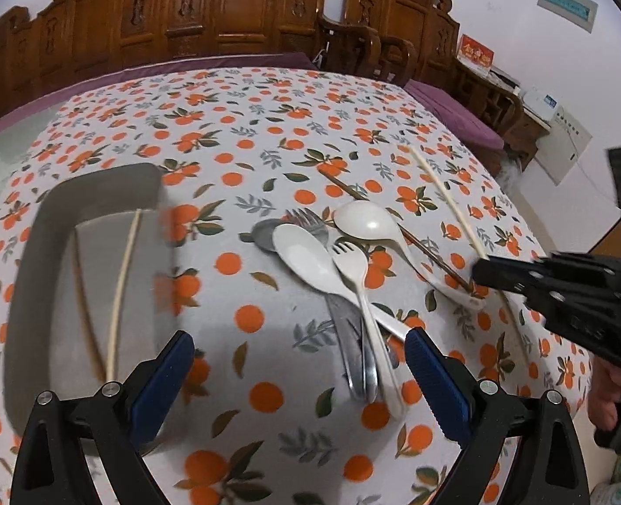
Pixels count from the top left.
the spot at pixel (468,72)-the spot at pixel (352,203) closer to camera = The spot at pixel (352,203)
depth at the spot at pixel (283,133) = 335 millimetres
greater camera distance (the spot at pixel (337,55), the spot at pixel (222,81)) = The spot at pixel (337,55)
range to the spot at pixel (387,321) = 191 millimetres
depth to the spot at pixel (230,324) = 180 millimetres
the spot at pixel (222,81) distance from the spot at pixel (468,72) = 1343 millimetres
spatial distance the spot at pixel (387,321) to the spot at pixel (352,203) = 119 millimetres
